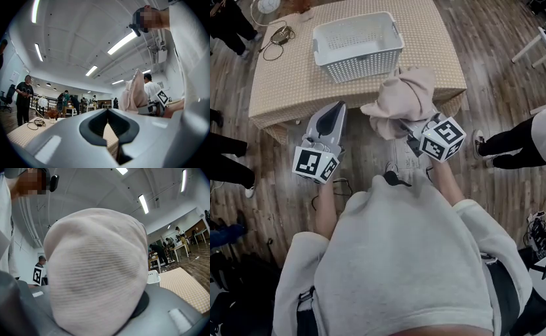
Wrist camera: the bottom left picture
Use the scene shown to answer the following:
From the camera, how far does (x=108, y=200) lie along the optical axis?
189.9 centimetres

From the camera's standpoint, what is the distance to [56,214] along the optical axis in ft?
5.608

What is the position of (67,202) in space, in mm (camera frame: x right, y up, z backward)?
(-1478, 1962, -1439)

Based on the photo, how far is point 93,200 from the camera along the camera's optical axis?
1790mm

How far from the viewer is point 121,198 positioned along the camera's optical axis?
1.876 meters

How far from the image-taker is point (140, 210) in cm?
260.2

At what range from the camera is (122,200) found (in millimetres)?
1936

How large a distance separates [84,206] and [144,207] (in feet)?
8.151

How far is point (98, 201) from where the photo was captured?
1878 mm

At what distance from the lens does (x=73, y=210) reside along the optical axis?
193.2 cm

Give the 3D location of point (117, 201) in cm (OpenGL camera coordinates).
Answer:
(60.9, 234.4, -202.3)

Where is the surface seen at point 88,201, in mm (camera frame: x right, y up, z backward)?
(-669, 2120, -1758)

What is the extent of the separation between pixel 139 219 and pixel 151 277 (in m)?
4.110

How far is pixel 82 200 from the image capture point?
1.628 metres

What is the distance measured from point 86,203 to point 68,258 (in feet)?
9.225

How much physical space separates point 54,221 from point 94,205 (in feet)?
6.973
